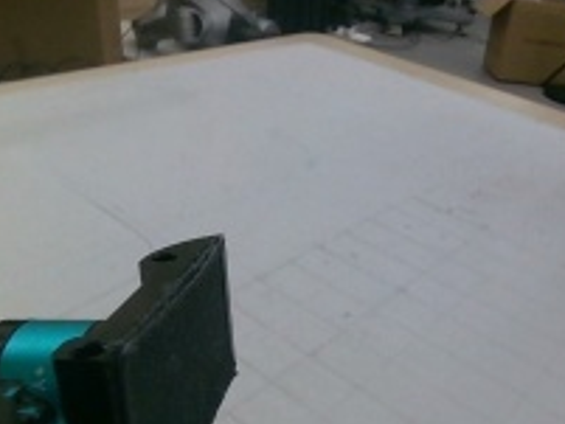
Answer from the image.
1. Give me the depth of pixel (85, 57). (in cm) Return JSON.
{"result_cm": 225.5}
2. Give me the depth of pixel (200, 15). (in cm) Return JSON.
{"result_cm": 247.8}
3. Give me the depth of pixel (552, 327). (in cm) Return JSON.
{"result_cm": 24.3}
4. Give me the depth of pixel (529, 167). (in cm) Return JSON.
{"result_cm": 39.4}
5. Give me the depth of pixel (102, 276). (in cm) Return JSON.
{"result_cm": 26.6}
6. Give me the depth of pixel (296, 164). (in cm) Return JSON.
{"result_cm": 37.4}
